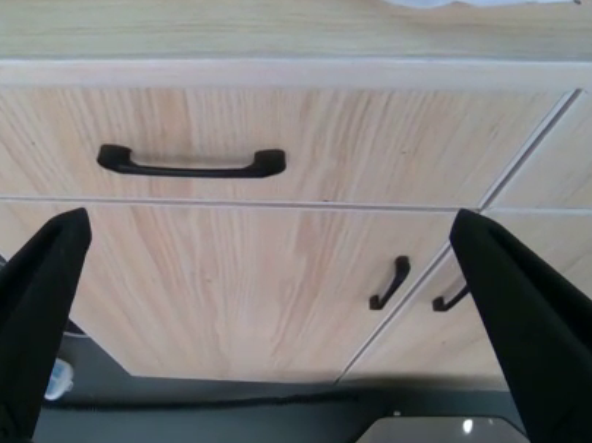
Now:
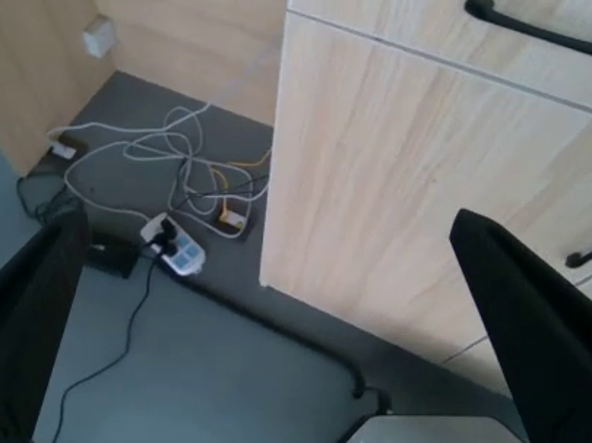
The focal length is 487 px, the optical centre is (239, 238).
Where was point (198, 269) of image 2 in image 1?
[69, 386]
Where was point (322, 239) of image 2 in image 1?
[154, 337]
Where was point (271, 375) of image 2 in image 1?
out of view
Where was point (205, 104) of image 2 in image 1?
hidden
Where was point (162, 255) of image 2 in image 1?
hidden
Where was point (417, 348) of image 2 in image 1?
[307, 379]
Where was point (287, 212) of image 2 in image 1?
[104, 329]
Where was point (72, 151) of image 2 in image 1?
out of view
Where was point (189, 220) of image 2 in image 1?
hidden
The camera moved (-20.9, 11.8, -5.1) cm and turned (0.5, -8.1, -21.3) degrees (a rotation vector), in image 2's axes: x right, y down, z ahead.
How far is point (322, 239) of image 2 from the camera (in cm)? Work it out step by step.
In image 1: (154, 337)
Lens distortion: small
Without the rotation = (154, 337) rotated by (-0.5, 8.1, 21.3) degrees = (192, 315)
Parallax in x = 192 - 322 = -130 px
Pixels from centre = 192 - 239 = -47 px
Depth = (focal length · move right - pixels from centre · move ahead) / parallax = (487 · (-20.9) - (-47) · (-5.1)) / (-130) = (-10178.3 - 239.7) / (-130) = -10418 / (-130) = 80.1 cm
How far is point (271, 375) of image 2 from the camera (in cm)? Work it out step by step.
In image 1: out of view, so can't triangulate
Estimated depth ≈ 102.2 cm
